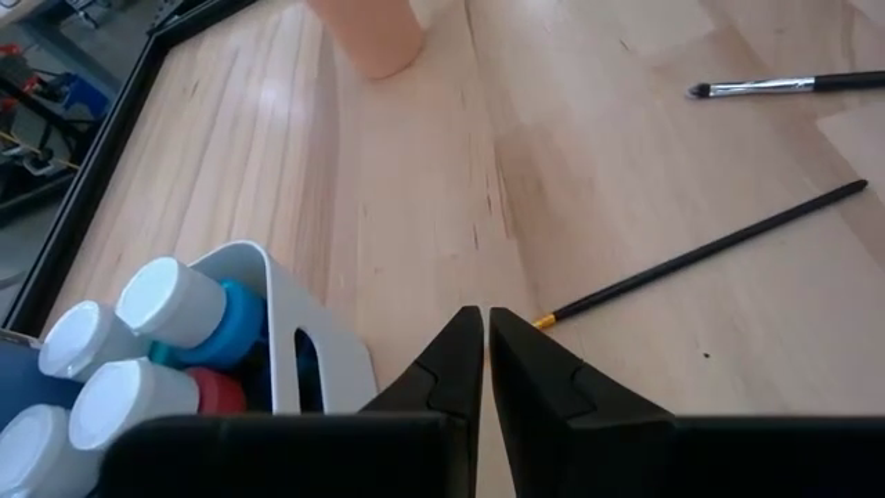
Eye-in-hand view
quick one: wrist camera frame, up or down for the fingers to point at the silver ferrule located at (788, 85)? Up from the camera's view.
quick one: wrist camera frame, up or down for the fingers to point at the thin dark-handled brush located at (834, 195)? Up from the camera's view.
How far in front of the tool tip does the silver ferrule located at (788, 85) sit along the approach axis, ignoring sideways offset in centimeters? About 12.4 cm, forward only.
